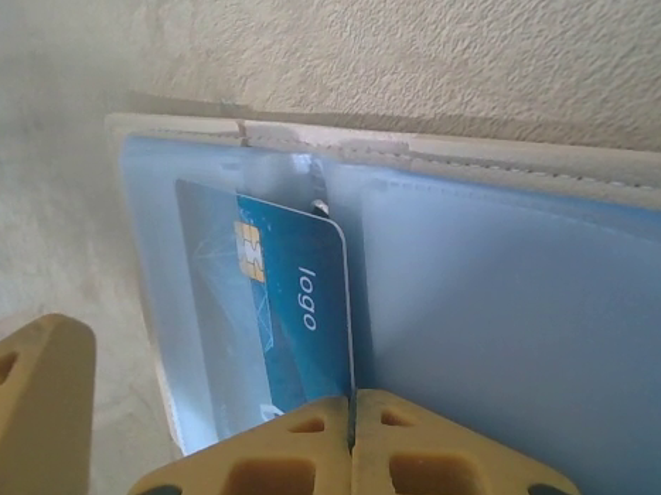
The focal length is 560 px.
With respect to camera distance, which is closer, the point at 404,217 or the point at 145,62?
the point at 404,217

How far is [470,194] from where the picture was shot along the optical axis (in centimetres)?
7.2

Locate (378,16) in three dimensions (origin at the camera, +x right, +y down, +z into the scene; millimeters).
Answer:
(7, -34, 79)

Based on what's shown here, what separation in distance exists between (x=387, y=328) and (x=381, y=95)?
0.037m

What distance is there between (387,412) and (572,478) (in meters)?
0.027

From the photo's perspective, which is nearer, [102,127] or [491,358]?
[491,358]

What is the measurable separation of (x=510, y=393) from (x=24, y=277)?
31.9 centimetres

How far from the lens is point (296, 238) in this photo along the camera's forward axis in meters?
0.096

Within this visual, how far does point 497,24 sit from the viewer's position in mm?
66

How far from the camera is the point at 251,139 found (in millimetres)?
112

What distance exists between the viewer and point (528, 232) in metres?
0.068

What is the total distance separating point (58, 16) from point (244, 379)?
0.419ft

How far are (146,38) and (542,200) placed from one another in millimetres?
108

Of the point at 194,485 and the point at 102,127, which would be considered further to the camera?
the point at 102,127

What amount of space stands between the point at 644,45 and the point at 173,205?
3.91 inches

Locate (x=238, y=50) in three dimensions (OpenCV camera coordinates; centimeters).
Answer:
(-1.8, -3.9, 10.8)

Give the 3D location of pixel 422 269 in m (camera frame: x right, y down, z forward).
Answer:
(0.014, 0.003, 0.082)

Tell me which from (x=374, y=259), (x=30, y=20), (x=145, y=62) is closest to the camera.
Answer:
(x=374, y=259)

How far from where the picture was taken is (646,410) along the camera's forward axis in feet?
0.209

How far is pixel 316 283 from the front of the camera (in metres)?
0.096

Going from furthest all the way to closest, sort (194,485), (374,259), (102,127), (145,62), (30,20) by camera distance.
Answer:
(30,20) > (102,127) > (145,62) > (374,259) > (194,485)

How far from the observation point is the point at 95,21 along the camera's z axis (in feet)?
0.502

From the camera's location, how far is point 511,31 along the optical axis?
2.57 inches
